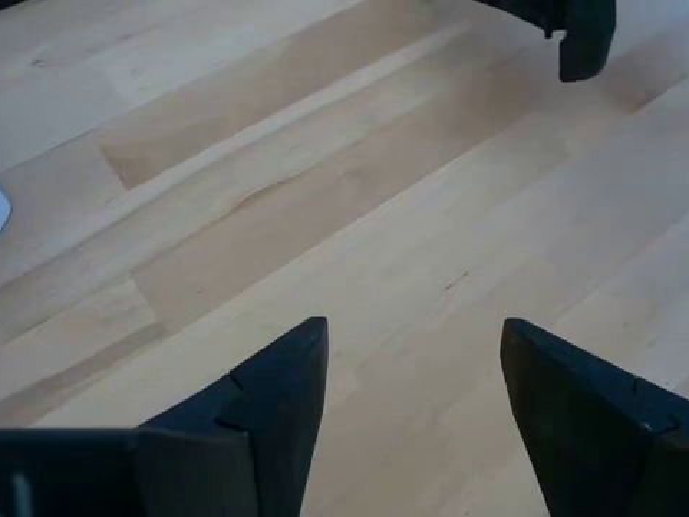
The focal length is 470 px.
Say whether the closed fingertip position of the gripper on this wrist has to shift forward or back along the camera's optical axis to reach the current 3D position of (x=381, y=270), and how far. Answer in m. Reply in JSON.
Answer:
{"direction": "forward", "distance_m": 0.212}

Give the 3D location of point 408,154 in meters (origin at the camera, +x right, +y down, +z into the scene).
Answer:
(0.047, -0.076, 0.339)

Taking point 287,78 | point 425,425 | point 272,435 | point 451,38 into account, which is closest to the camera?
point 272,435

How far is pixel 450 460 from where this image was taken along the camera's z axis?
302mm

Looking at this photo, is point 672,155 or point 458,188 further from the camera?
point 672,155

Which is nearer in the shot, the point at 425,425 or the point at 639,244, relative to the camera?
the point at 425,425

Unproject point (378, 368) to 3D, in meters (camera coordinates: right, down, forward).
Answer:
(0.023, 0.073, 0.308)

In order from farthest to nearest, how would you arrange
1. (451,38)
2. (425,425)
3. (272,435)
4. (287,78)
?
(451,38), (287,78), (425,425), (272,435)

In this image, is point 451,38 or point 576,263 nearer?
point 576,263

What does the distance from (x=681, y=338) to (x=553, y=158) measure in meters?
0.171

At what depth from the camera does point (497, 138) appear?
352mm

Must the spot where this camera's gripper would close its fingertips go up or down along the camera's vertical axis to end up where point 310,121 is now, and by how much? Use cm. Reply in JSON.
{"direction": "up", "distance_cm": 11.8}

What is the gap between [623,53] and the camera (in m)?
0.385

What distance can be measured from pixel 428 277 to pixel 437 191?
6.4 centimetres

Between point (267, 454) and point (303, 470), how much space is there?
0.024 m

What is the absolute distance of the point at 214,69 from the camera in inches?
13.06

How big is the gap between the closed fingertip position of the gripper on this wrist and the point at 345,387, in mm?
205

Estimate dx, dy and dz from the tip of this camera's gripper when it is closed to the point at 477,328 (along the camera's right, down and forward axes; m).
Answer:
(0.077, 0.029, 0.213)

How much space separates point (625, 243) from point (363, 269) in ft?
0.690

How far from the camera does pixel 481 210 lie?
1.113ft

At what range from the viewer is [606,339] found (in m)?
0.333

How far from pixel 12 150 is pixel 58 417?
0.552 feet

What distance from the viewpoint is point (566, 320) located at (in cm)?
33.2

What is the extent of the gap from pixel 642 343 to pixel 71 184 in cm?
41.6

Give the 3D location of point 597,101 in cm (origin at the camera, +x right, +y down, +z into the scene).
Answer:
(21.0, -13.1, 37.2)

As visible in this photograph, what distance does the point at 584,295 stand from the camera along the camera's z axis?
1.107 ft

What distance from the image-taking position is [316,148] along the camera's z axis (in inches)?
13.03
